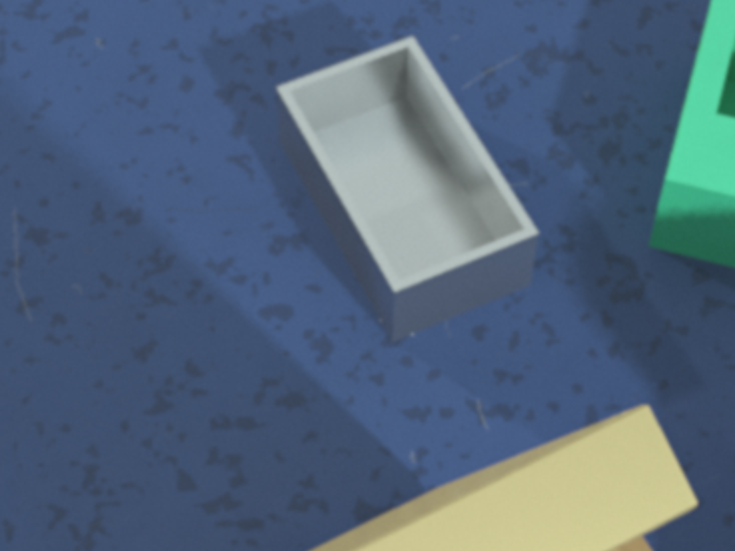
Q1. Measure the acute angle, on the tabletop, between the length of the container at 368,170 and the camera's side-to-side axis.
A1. Approximately 64 degrees

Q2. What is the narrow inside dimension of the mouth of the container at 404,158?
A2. Approximately 0.034 metres

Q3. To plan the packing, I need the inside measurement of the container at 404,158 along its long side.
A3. Approximately 0.063 metres

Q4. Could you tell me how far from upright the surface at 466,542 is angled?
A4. Approximately 67 degrees

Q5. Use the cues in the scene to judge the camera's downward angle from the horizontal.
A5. Approximately 58 degrees

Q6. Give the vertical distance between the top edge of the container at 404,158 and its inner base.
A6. Approximately 0.021 metres

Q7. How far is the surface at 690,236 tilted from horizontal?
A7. Approximately 90 degrees

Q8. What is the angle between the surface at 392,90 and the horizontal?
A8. Approximately 89 degrees

